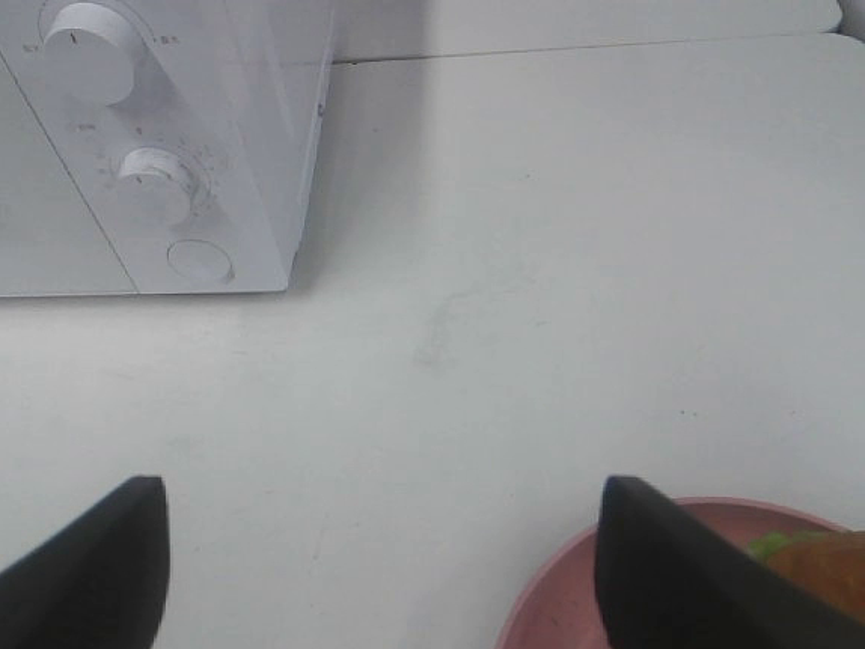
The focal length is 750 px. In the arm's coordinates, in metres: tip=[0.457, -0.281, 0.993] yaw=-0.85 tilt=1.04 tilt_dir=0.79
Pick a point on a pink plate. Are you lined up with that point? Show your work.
Pink plate: pixel (564, 640)
Going straight down, the gripper lands: below the image
Offset right in the image ≈ 0.057 m
Offset up in the image ≈ 0.047 m
Image right, in the arm's axes = (cos(yaw), sin(yaw)) = (cos(-0.85), sin(-0.85)) = (0.660, -0.751)
Image up, in the arm's axes = (-sin(yaw), cos(yaw)) = (0.751, 0.660)
Move = offset right × image right + offset up × image up = 0.057 × (0.660, -0.751) + 0.047 × (0.751, 0.660) = (0.073, -0.012) m
New position = tip + move = (0.457, -0.281) + (0.073, -0.012) = (0.530, -0.293) m
Length of the move = √(0.073² + (-0.012)²) = 0.074 m
Lined up (within 0.02 m)? 0.074 ≥ 0.02, so no
